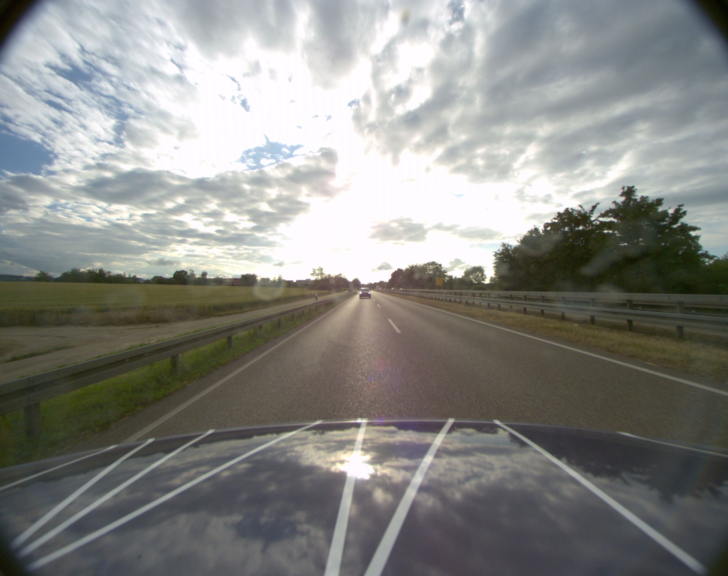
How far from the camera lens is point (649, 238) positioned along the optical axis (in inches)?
717

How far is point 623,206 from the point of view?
20.4 metres

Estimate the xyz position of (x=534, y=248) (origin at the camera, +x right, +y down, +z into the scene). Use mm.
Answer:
(20785, -5173, 31396)

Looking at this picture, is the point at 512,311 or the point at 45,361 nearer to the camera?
the point at 45,361

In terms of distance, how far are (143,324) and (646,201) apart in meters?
37.2

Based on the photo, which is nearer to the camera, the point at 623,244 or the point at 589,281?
the point at 623,244

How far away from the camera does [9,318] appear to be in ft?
50.3

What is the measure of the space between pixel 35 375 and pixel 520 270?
39939 millimetres

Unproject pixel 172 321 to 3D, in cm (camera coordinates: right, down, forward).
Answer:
(-1341, 209, 1779)

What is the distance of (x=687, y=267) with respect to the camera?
56.8 feet

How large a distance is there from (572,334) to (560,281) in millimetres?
24080

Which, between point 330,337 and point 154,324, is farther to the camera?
point 154,324

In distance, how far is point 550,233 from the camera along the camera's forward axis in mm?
26619

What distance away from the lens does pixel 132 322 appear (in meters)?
16.4

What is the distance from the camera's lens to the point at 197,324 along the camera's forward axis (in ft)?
56.4

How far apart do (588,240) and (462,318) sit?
802 inches

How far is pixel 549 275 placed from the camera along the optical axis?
30262mm

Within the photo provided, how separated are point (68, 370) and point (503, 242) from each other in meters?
41.4

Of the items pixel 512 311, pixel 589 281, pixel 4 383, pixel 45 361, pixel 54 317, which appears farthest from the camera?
pixel 589 281

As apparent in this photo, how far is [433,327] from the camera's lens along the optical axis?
10194mm

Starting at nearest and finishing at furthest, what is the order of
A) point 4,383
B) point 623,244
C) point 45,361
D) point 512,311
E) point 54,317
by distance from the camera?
point 4,383 → point 45,361 → point 512,311 → point 54,317 → point 623,244

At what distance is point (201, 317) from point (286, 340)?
14999 mm

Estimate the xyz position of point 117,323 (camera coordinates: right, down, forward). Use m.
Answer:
(-15.63, 2.08, 16.14)
